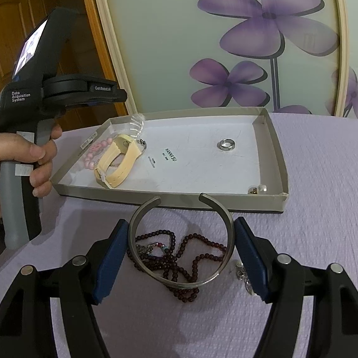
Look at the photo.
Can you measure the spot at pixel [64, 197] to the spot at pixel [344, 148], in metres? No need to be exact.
approx. 0.42 metres
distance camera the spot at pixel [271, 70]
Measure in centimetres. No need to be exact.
approx. 52 centimetres
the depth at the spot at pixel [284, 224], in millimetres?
approx. 155 millimetres
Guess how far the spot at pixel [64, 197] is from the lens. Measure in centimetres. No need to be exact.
approx. 25 centimetres
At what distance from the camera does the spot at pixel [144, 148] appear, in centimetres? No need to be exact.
approx. 29 centimetres
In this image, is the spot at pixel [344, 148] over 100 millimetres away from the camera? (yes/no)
yes
